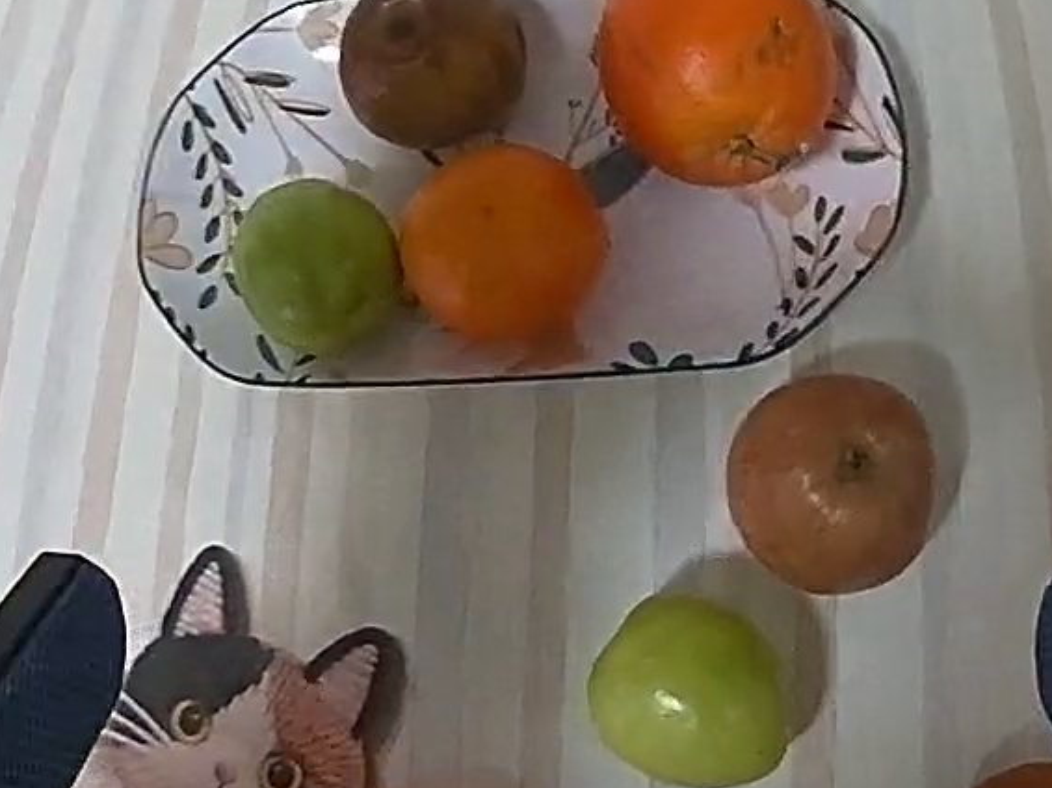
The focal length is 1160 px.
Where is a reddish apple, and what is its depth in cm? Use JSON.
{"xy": [835, 482], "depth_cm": 29.7}
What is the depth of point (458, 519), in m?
0.373
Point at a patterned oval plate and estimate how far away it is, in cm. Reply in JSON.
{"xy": [194, 188], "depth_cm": 42.5}
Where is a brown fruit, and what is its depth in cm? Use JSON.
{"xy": [432, 58], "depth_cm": 37.5}
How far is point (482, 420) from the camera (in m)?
0.386
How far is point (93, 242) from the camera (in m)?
0.448
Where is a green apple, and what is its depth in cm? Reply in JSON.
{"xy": [313, 261], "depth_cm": 35.9}
